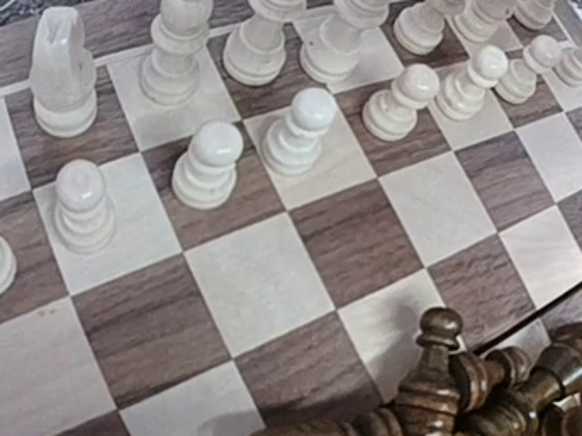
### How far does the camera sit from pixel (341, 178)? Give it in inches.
Its depth is about 6.5 inches.

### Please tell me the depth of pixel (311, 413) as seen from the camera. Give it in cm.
Looks like 14.0 centimetres.

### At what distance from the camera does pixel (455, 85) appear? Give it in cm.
The camera is 17.9 centimetres from pixel (455, 85).

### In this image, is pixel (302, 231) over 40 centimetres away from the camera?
no

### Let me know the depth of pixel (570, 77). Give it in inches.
Approximately 8.2 inches.

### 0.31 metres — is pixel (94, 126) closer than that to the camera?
yes

